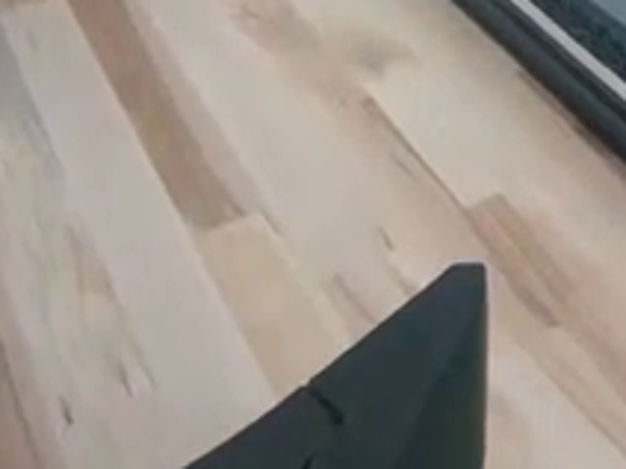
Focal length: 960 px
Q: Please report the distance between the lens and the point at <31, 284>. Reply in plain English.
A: The point at <31, 284> is at a depth of 20.5 in.
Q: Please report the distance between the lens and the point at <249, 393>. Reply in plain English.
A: The point at <249, 393> is at a depth of 18.0 in.
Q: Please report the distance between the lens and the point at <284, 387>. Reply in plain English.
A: The point at <284, 387> is at a depth of 17.9 in.
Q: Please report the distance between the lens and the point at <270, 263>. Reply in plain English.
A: The point at <270, 263> is at a depth of 20.0 in.
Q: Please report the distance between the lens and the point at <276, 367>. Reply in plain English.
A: The point at <276, 367> is at a depth of 18.3 in.
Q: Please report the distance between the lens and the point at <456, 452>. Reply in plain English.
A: The point at <456, 452> is at a depth of 3.3 in.
